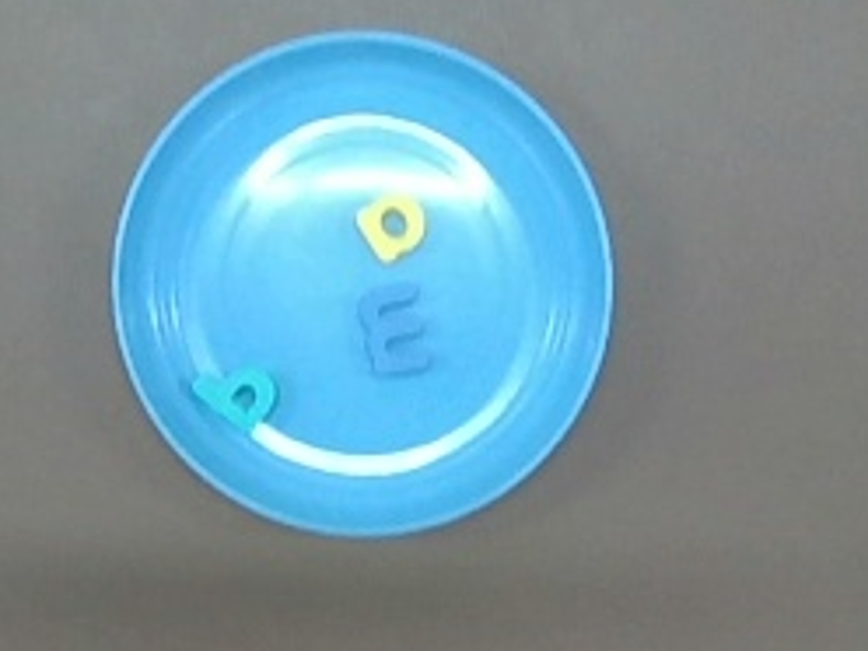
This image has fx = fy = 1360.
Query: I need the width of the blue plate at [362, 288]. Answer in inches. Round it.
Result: 8 inches
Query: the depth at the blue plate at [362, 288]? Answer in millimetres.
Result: 554 millimetres
